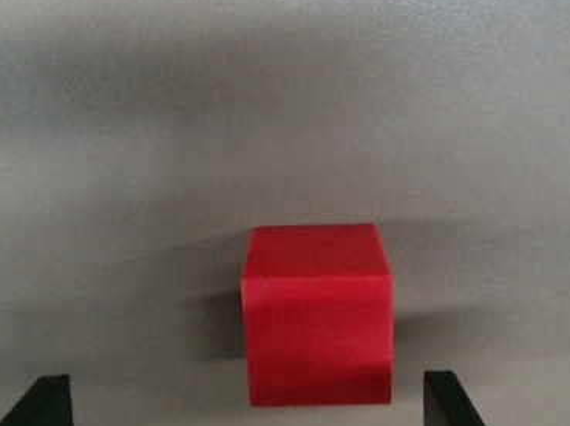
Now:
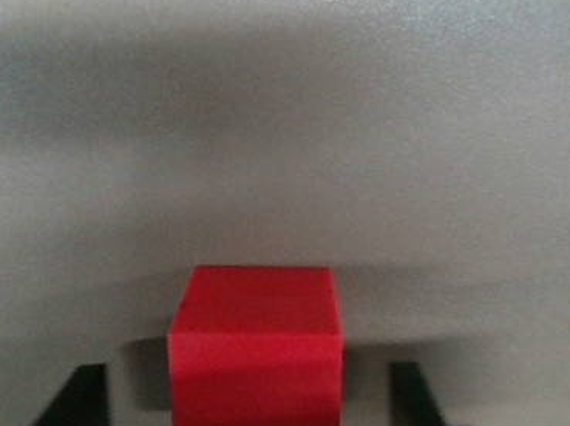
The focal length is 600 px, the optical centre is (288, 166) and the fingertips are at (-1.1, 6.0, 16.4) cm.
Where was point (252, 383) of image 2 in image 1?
[316, 321]
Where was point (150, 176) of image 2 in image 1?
[195, 151]
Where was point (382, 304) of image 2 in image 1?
[422, 256]
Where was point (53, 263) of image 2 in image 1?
[102, 233]
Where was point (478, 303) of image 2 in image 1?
[508, 250]
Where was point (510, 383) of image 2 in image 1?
[542, 324]
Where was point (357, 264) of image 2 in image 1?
[399, 220]
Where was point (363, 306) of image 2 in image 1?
[406, 258]
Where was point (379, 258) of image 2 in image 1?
[418, 214]
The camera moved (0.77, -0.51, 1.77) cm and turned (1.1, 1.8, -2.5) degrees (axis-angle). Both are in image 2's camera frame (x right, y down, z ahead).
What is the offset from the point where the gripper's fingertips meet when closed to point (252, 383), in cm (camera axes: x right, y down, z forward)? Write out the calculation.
In image 1: (316, 321)
Lens distortion: small
Corrected for the turn = (316, 321) rotated by (-1.1, -1.8, 2.5) degrees = (290, 334)
Parallax in y = 334 − 383 = -49 px
Pixels from centre = 334 − 166 = 168 px
Depth = (focal length × move down − pixels from centre × move ahead) ÷ parallax = (600 × (-0.51) − 168 × 1.77) ÷ (-49) = (-306 − 297.36) ÷ (-49) = -603.36 ÷ (-49) = 12.3 cm
Right of the camera = (x − centre x) × depth ÷ focal length = (252 − 288) × 12.3 ÷ 600 = -0.7 cm
Down from the camera = (y − centre y) × depth ÷ focal length = (383 − 166) × 12.3 ÷ 600 = 4.4 cm
From the fingertips = (right, down, depth) − fingertips = (-0.7, 4.4, 12.3) − (-1.1, 6.0, 16.4) = (0.4, -1.6, -4.1) cm
If I closed now, would that point be between the fingertips? no
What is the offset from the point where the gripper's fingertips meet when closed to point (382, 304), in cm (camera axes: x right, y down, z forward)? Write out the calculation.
In image 1: (422, 256)
Lens distortion: small
Corrected for the turn = (422, 256) rotated by (-1.1, -1.8, 2.5) degrees = (398, 273)
Parallax in y = 273 − 304 = -31 px
Pixels from centre = 273 − 166 = 107 px
Depth = (focal length × move down − pixels from centre × move ahead) ÷ parallax = (600 × (-0.51) − 107 × 1.77) ÷ (-31) = (-306 − 189.39) ÷ (-31) = -495.39 ÷ (-31) = 16.0 cm
Right of the camera = (x − centre x) × depth ÷ focal length = (382 − 288) × 16.0 ÷ 600 = 2.5 cm
Down from the camera = (y − centre y) × depth ÷ focal length = (304 − 166) × 16.0 ÷ 600 = 3.7 cm
From the fingertips = (right, down, depth) − fingertips = (2.5, 3.7, 16.0) − (-1.1, 6.0, 16.4) = (3.6, -2.3, -0.4) cm
If I closed now, would that point be between the fingertips? no
